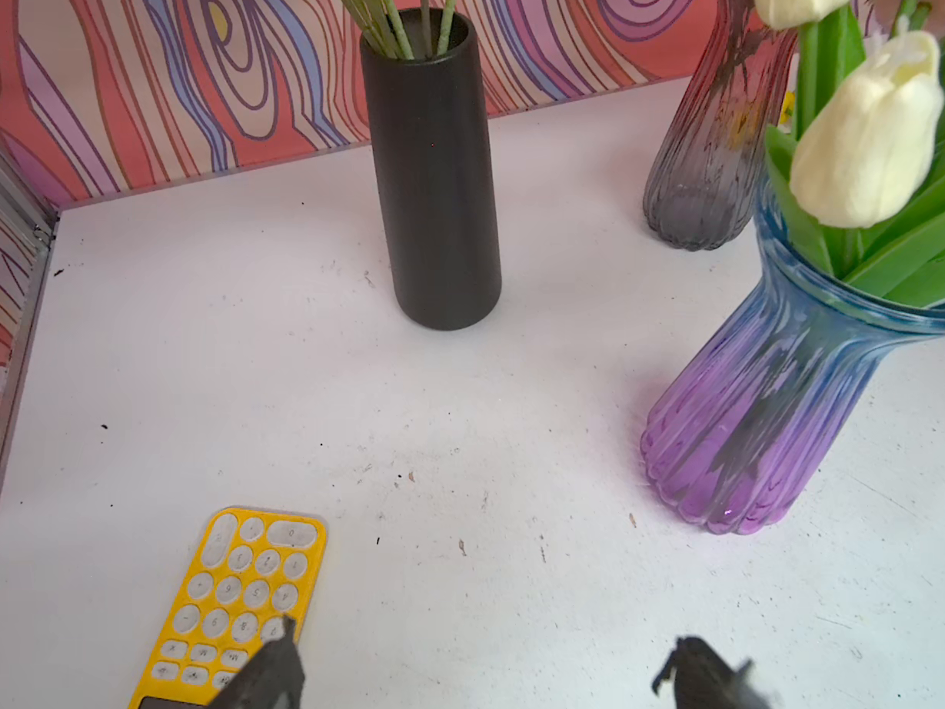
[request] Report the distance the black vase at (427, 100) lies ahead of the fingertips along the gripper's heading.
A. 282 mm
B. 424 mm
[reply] A
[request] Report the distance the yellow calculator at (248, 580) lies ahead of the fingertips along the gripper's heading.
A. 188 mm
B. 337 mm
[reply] A
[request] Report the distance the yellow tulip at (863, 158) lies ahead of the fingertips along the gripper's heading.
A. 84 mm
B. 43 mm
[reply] A
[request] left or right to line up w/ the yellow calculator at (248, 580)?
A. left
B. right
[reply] A
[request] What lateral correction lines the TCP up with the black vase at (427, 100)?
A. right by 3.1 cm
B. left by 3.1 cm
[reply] B
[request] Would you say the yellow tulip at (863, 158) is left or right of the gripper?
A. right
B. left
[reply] A
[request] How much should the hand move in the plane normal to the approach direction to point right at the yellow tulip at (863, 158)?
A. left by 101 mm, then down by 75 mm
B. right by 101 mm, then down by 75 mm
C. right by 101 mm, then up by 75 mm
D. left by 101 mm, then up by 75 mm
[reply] C
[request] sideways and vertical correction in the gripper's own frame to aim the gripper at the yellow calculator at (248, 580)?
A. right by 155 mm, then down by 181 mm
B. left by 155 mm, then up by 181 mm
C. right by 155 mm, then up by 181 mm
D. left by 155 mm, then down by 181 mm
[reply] D
